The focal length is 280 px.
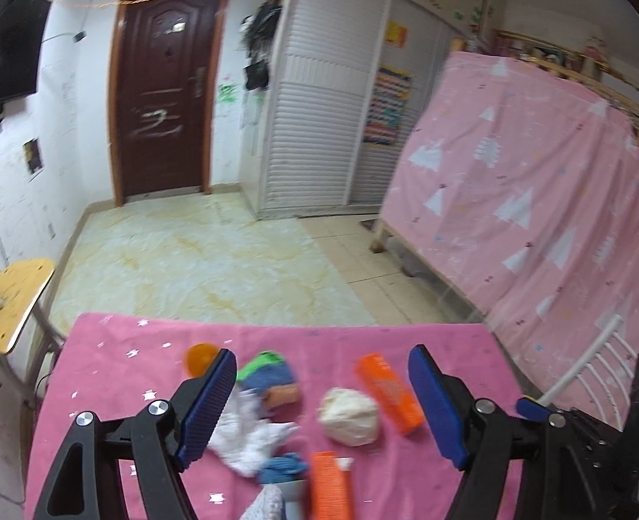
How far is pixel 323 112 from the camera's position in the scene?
172.1cm

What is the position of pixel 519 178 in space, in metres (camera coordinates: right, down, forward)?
(0.960, -0.413, 1.036)

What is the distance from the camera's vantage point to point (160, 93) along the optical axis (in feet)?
5.324

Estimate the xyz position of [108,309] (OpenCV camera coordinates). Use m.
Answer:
(-1.087, 0.229, 1.099)

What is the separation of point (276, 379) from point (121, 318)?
0.203 m

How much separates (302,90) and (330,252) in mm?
1105

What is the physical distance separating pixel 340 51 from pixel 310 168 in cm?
90.3

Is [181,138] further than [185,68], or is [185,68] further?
[181,138]

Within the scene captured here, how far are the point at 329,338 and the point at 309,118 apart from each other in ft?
5.746

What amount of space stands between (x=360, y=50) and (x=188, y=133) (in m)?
1.469

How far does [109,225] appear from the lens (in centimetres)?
166.9

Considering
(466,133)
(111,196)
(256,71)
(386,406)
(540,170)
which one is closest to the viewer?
(386,406)

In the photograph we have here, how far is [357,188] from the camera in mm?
2280

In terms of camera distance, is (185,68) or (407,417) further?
(185,68)

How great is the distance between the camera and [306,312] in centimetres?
135.6

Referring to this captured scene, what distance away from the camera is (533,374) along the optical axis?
0.902 metres

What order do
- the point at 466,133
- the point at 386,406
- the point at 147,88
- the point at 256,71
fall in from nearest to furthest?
1. the point at 386,406
2. the point at 466,133
3. the point at 256,71
4. the point at 147,88

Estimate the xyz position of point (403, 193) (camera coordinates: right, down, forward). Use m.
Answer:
(0.505, -0.407, 1.591)

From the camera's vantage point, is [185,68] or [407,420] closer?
[407,420]

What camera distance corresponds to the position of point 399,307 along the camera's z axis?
149.7 cm

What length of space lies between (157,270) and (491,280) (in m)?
1.772

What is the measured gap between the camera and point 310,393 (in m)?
0.244

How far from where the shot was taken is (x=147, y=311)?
1.159 meters
